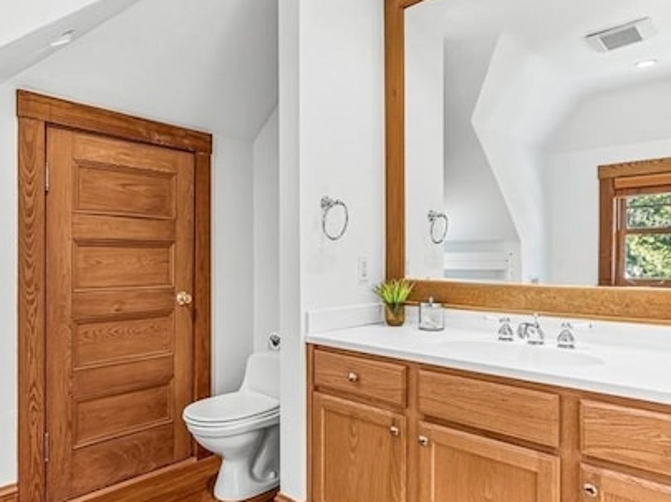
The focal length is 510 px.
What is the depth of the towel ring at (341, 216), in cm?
214.3
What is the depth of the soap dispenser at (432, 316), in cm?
213.5
